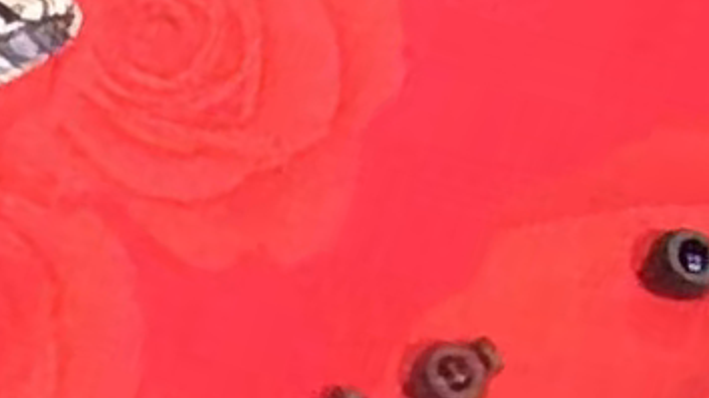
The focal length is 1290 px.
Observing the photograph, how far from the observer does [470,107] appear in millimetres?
306

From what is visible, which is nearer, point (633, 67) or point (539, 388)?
point (539, 388)

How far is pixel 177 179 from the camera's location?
0.292m

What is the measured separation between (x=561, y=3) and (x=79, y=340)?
0.140 meters

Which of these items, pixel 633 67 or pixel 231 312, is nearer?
pixel 231 312

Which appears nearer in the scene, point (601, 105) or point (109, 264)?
point (109, 264)

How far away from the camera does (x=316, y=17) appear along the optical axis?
1.023ft

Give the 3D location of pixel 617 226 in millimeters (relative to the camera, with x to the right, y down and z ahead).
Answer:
(59, 6, 298)

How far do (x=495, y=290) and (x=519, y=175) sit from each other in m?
0.028

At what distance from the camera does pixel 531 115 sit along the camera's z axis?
306 mm

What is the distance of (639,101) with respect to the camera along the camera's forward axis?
0.312 meters

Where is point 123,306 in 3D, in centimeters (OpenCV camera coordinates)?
(-5.0, 2.3, 27.8)

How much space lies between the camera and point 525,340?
0.286 m

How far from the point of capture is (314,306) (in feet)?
0.933

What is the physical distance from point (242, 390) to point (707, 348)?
10.2cm

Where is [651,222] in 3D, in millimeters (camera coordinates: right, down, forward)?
(68, 5, 300)

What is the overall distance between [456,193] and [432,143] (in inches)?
0.53

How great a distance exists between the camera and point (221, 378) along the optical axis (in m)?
0.275

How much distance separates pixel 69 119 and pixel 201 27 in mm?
39

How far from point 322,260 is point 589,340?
2.40 inches

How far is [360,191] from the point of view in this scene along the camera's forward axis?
0.297 m
